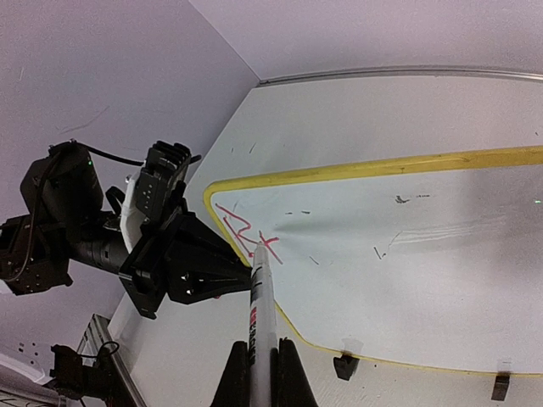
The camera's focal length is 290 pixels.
Prompt: How far from the camera would you say the point at [83, 289] is (cm)?
Response: 56.9

Prompt: I'm trying to tell which is farther from the camera, the red strokes at [237, 230] or the point at [238, 49].
Response: point at [238, 49]

Prompt: What is the depth value of the point at [461, 377] (cm)?
Response: 19.2

Prompt: Depth reading at the point at [40, 69] (cm)?
Response: 41.6

Prompt: From the red strokes at [237, 230], how far is the point at [238, 49] (cm)?
Response: 63.1

Prompt: What is the distance between the camera and the point at [443, 271] (cm)?
Response: 12.8

Prompt: distance from camera to the point at [19, 299] (cm)?
Response: 46.5

